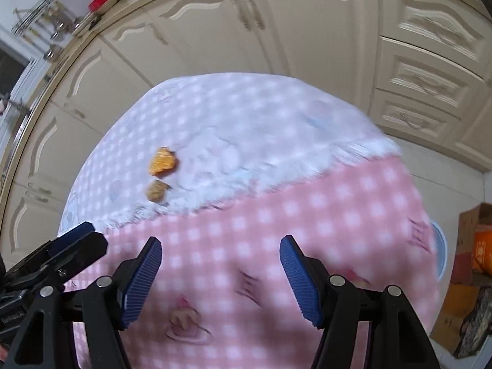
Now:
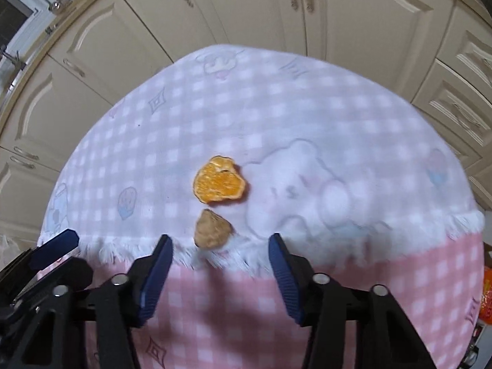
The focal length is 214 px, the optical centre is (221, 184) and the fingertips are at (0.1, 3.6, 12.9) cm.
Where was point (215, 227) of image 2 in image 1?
[157, 186]
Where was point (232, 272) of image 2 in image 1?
[170, 214]
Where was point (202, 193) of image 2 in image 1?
[153, 171]
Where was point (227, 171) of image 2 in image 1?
[165, 155]
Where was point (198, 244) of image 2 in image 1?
[150, 199]
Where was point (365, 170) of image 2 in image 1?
[252, 133]
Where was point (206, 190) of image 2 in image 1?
[155, 168]
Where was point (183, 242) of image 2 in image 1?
[145, 204]
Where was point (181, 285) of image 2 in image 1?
[144, 233]
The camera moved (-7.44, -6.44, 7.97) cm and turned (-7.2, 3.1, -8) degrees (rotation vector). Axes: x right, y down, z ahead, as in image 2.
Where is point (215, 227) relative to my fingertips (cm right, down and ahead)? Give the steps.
Match in image 1: (157, 186)
Lens distortion: small
Without the rotation = (157, 186) rotated by (7.2, -3.1, 8) degrees = (146, 149)
Shift in y = 149 - 227 = -78 px
Pixels from centre = 149 - 184 = -35 px
Depth = (focal length * move down - pixels from centre * move ahead) / shift = (214 * (-6.44) - (-35) * 7.97) / (-78) = (-1378.16 - (-278.95)) / (-78) = -1099.21 / (-78) = 14.1 cm
Right of the camera = (x - centre x) * depth / focal length = (215 - 221) * 14.1 / 214 = -0.4 cm
Down from the camera = (y - centre y) * depth / focal length = (227 - 184) * 14.1 / 214 = 2.8 cm
Offset = (right, down, depth) - fingertips = (-0.4, 2.8, 14.1) - (0.1, 3.6, 12.9) = (-0.5, -0.8, 1.2) cm
If I closed now, would that point be between the fingertips? maybe
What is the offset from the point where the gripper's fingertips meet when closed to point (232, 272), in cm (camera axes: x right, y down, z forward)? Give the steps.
Match in image 1: (170, 214)
Lens distortion: small
Without the rotation = (170, 214) rotated by (7.2, -3.1, 8) degrees = (156, 179)
Shift in y = 179 - 272 = -93 px
Pixels from centre = 179 - 184 = -5 px
Depth = (focal length * move down - pixels from centre * move ahead) / shift = (214 * (-6.44) - (-5) * 7.97) / (-93) = (-1378.16 - (-39.85)) / (-93) = -1338.31 / (-93) = 14.4 cm
Right of the camera ~ 0.8 cm
Down from the camera ~ 6.3 cm
Offset = (right, down, depth) - fingertips = (0.8, 6.3, 14.4) - (0.1, 3.6, 12.9) = (0.7, 2.7, 1.5) cm
If I closed now, would that point be between the fingertips? no
